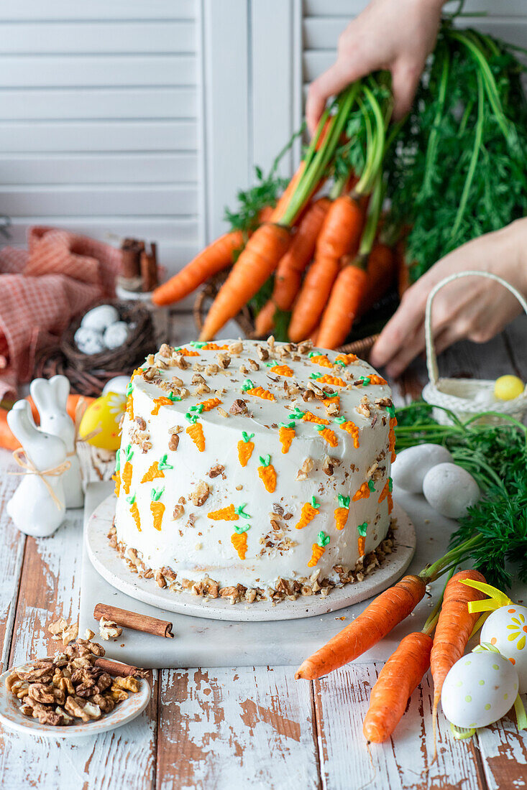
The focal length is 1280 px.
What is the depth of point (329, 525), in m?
0.877
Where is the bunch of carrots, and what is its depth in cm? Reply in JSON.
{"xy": [309, 233], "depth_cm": 131.0}
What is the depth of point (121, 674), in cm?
83.5
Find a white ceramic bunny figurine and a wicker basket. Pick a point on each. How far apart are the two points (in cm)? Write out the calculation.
White ceramic bunny figurine: at (32, 486), depth ~ 99.3 cm
Wicker basket: at (249, 322), depth ~ 139.1 cm
Gap in the image plane ~ 22.2 cm
Depth gap = 139.1 - 99.3 = 39.8 cm
Distance = sqrt(gap in the image plane**2 + depth gap**2) = sqrt(22.2**2 + 39.8**2) = 45.6 cm
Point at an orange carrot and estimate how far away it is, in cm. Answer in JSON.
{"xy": [454, 627], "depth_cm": 84.3}
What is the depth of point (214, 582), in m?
0.882
